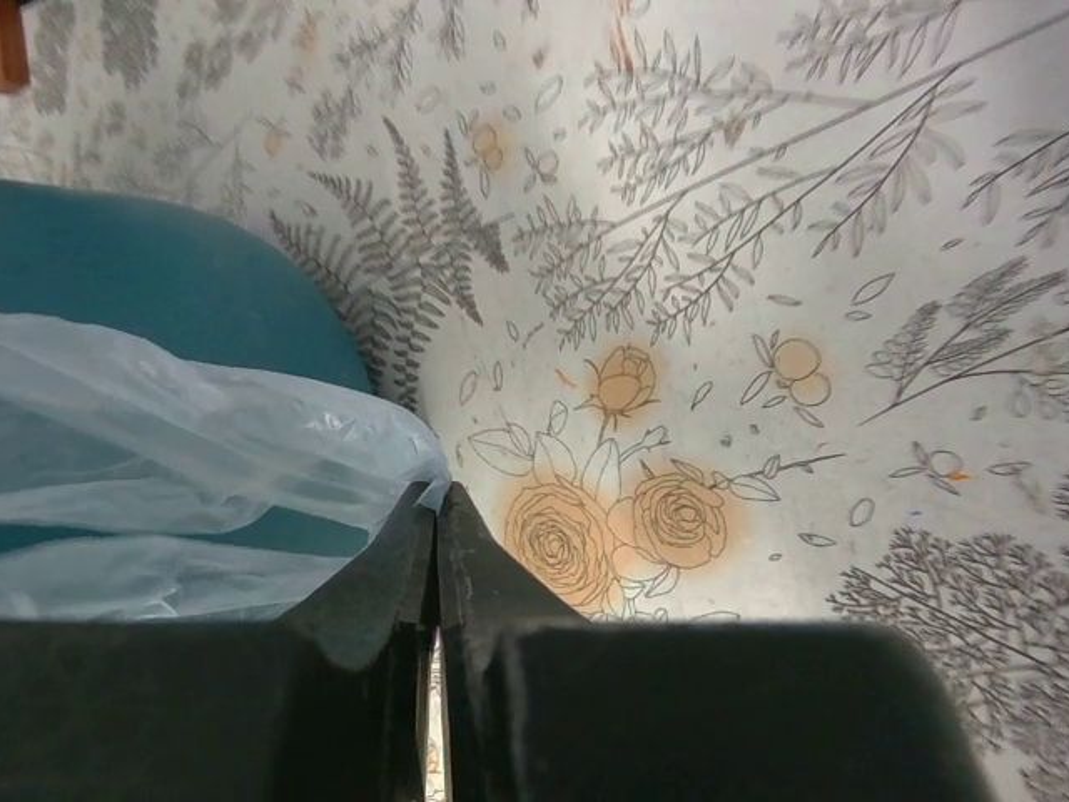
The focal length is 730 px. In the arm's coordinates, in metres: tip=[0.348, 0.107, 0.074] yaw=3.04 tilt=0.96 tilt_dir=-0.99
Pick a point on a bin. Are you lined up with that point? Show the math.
Bin: at (112, 268)
Spot straight below the gripper: (615, 438)
Offset right in the picture ≈ -0.098 m
Offset up in the picture ≈ 0.047 m
Picture right, in the arm's axes = (cos(yaw), sin(yaw)) = (cos(3.04), sin(3.04)) = (-0.995, 0.101)
Picture up, in the arm's axes = (-sin(yaw), cos(yaw)) = (-0.101, -0.995)
Move = offset right * picture right + offset up * picture up = -0.098 * (-0.995, 0.101) + 0.047 * (-0.101, -0.995) = (0.093, -0.057) m
Goal = tip + move = (0.348, 0.107) + (0.093, -0.057) = (0.441, 0.050) m
Distance to move = sqrt(0.093^2 + (-0.057)^2) = 0.109 m
Lined up (within 0.02 m)? 0.109 >= 0.02, so no
